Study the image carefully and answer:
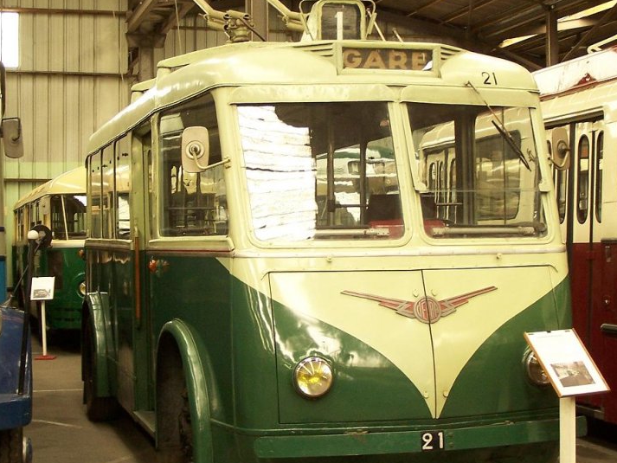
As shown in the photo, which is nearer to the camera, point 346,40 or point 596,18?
point 346,40

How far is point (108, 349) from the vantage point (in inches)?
357

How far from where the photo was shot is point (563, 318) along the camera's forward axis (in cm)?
599

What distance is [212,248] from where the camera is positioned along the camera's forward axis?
6077mm

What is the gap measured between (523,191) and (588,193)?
255cm

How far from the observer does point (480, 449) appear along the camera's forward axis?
5.72m

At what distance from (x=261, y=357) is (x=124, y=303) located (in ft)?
9.67

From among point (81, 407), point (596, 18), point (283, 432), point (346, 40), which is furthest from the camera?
point (596, 18)

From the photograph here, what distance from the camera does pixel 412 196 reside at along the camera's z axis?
5931 millimetres

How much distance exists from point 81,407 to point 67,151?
55.0 ft

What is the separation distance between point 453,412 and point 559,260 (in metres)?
1.16

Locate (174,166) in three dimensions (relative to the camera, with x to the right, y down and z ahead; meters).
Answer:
(-0.85, -0.41, 6.82)

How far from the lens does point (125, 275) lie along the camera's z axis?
8.13 meters

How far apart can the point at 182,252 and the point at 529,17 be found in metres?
19.5

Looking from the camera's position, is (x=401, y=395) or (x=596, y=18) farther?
(x=596, y=18)

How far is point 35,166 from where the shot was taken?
26.5 meters

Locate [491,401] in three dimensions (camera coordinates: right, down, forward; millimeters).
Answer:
(982, 909, 5712)

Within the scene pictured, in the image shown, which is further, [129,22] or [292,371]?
[129,22]

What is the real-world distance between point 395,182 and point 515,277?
860 millimetres

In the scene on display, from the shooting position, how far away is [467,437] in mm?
5605

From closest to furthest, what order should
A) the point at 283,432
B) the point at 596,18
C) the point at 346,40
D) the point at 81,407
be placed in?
1. the point at 283,432
2. the point at 346,40
3. the point at 81,407
4. the point at 596,18

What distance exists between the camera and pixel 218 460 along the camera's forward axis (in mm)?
5859

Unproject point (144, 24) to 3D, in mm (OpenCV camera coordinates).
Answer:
(-3733, -4701, 24446)
